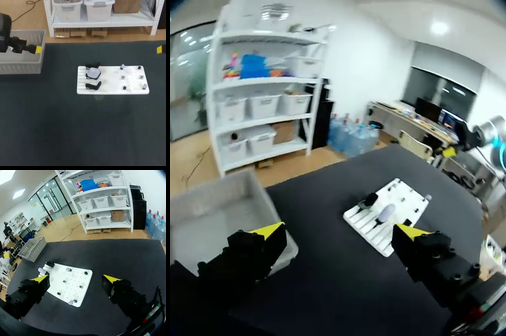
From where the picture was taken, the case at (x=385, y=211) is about 323 millimeters away.
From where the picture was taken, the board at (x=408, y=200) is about 446 millimeters away.
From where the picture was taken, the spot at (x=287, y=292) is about 183 millimeters away.
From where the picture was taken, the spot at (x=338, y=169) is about 526 millimeters away.
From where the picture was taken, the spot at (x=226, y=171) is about 1333 millimeters away.
